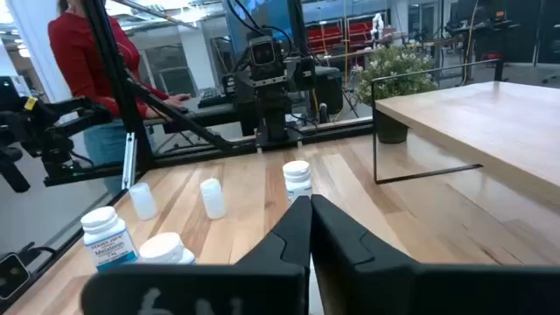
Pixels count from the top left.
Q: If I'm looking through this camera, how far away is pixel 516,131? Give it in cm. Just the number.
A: 24.6
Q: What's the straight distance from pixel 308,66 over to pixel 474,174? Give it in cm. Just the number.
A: 35.8
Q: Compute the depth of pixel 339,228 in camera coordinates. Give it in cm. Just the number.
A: 7.5
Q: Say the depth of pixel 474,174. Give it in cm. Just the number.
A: 47.6
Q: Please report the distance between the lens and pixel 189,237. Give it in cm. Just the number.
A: 43.2
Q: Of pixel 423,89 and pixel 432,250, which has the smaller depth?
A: pixel 432,250
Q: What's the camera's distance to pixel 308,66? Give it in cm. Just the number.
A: 56.3
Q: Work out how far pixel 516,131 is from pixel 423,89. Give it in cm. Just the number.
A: 37.3
